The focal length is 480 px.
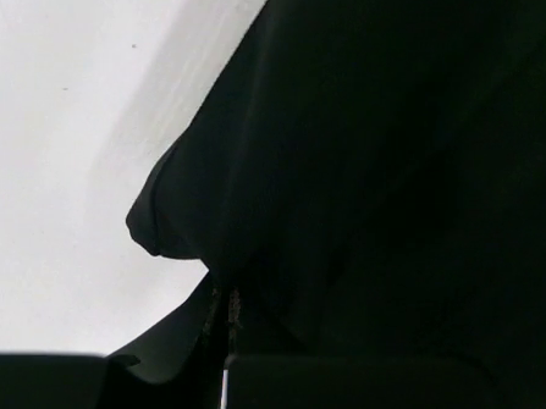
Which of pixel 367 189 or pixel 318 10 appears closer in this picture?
pixel 318 10

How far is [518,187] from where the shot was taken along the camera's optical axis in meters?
0.172

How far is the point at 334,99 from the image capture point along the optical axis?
6.52 inches

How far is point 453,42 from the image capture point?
0.524ft

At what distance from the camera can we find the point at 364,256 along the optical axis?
190 mm

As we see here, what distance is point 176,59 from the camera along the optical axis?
0.620ft

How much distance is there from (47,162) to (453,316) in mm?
187

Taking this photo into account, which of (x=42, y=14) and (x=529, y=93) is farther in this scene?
(x=42, y=14)

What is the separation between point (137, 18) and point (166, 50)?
1.7 cm

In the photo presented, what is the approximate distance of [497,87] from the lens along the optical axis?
6.46 inches

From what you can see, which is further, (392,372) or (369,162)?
(369,162)

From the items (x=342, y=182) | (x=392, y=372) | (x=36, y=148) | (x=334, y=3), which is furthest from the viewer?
(x=36, y=148)

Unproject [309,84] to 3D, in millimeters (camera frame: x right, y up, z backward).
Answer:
(12, 40, -164)

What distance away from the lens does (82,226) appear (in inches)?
8.79

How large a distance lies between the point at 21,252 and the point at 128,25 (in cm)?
12.8

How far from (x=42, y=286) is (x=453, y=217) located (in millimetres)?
198

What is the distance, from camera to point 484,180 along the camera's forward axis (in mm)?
174

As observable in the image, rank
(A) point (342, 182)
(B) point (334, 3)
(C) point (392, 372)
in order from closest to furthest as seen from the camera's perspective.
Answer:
1. (C) point (392, 372)
2. (B) point (334, 3)
3. (A) point (342, 182)

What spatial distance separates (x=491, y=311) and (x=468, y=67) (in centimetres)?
9.1

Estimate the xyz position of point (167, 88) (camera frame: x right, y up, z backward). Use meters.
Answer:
(-0.043, 0.047, -0.193)

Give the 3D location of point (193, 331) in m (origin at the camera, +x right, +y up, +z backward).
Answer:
(-0.015, -0.024, -0.089)

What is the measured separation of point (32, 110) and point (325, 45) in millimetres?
134

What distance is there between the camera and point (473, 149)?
0.172 m
